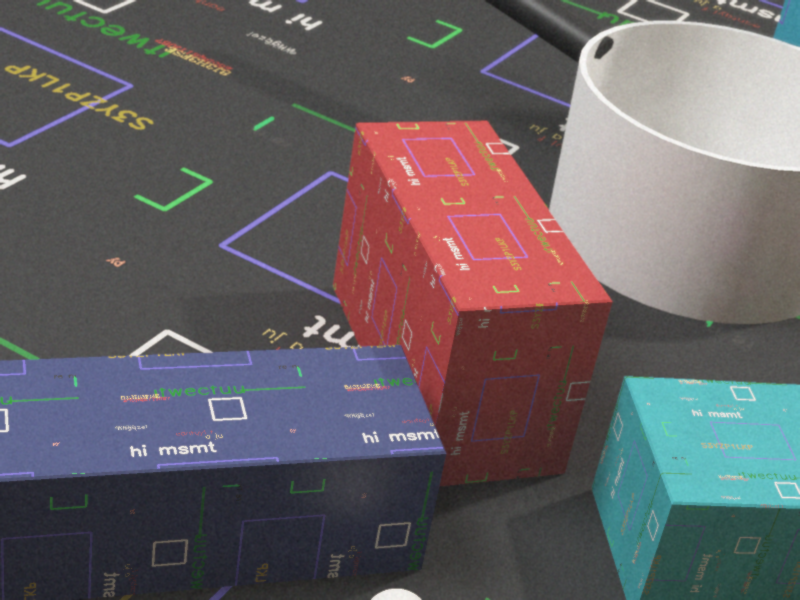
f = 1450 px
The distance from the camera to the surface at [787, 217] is 29 in.
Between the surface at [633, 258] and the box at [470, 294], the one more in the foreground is the box at [470, 294].
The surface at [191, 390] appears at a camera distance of 22 in.
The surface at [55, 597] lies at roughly 21 in from the camera.
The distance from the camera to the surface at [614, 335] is 29 in.
